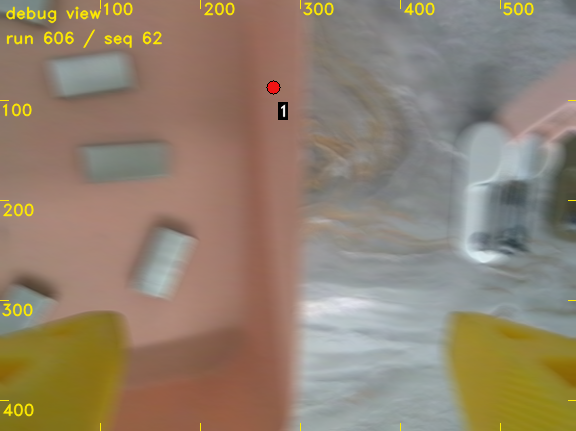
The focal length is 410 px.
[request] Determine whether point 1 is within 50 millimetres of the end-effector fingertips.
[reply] no
